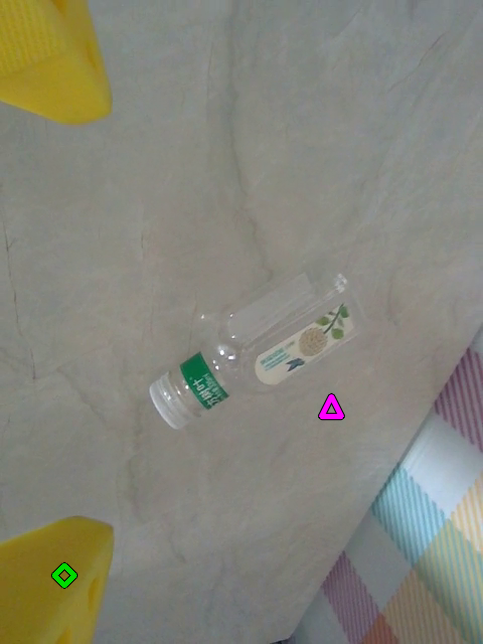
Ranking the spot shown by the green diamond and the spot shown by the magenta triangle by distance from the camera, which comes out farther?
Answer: spot shown by the magenta triangle
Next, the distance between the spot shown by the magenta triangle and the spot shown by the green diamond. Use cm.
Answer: 35.4
